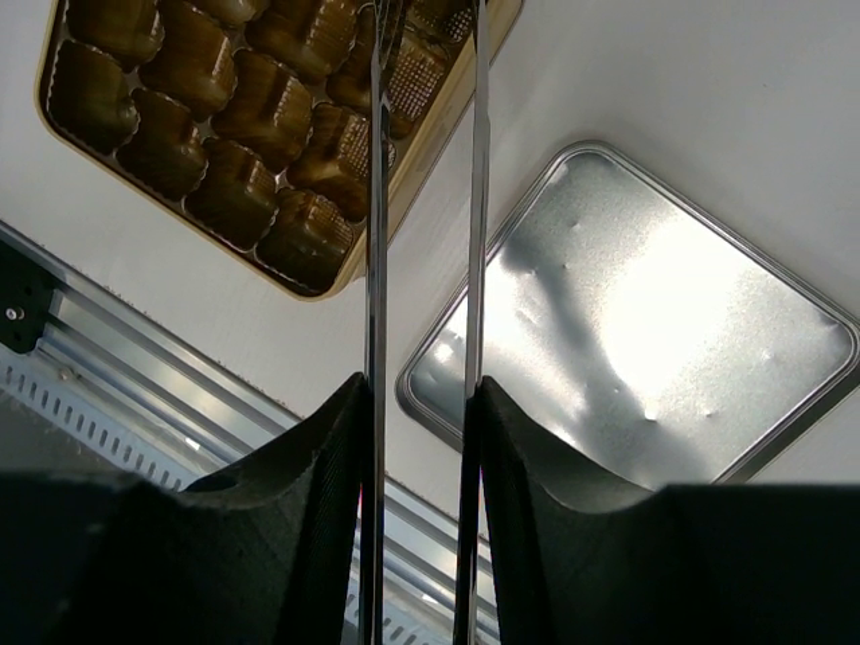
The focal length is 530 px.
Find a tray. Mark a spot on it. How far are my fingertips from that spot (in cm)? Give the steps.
Where the fingertips would meet: at (422, 385), depth ~ 14.9 cm
Tray: at (661, 346), depth ~ 27.6 cm
Ahead = object depth - fingertip depth = 27.6 - 14.9 = 12.7 cm
Right of the fingertips ~ 12.4 cm
Down from the fingertips ~ -0.5 cm
Straight-line distance = sqrt(ahead**2 + right**2 + down**2) = sqrt(12.7**2 + 12.4**2 + (-0.5)**2) = 17.8 cm
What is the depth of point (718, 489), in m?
0.034
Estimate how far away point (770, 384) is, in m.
0.269
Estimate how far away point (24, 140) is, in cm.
33.1
